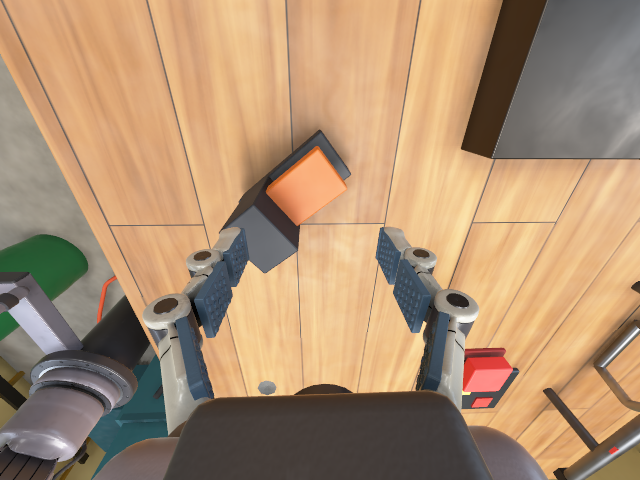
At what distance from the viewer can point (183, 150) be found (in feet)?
0.956

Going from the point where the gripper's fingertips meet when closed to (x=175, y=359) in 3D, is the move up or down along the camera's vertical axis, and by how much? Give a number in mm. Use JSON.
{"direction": "down", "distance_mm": 27}

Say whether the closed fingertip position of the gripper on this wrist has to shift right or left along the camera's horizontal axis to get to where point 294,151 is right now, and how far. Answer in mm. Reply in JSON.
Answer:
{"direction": "left", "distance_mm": 26}

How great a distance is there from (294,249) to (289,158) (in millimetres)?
112

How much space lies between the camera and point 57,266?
120.1cm

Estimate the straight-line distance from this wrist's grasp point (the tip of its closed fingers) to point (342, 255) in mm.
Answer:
241

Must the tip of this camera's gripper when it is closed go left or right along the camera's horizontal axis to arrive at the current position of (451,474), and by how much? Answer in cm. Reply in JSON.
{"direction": "right", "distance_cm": 1.6}

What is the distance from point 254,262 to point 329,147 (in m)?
0.149

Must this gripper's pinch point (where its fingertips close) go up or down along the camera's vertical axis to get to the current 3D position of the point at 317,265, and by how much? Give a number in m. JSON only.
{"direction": "down", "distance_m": 0.033}

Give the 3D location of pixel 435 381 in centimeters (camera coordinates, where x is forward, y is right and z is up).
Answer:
(6.6, 3.2, -3.9)

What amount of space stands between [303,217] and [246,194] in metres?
0.085

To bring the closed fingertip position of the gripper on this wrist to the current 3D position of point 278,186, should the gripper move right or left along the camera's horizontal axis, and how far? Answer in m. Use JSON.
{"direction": "left", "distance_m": 0.037}

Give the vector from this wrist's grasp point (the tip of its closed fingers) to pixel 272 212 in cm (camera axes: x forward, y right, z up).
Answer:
(8.8, -4.1, 3.3)

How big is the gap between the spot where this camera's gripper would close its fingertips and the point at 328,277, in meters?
0.264

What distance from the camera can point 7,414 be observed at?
176.2cm

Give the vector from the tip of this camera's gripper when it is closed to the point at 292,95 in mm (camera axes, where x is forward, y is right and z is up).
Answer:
(128, -27, 168)

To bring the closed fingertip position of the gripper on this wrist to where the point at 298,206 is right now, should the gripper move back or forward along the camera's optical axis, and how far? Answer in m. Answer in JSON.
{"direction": "forward", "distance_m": 0.111}

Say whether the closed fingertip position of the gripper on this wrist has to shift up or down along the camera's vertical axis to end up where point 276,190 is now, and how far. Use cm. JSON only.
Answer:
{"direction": "up", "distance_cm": 5.7}

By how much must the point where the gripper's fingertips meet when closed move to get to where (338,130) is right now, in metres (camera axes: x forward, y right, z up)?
(0.147, 0.026, 0.138)

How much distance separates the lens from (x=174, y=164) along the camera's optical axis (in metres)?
0.299
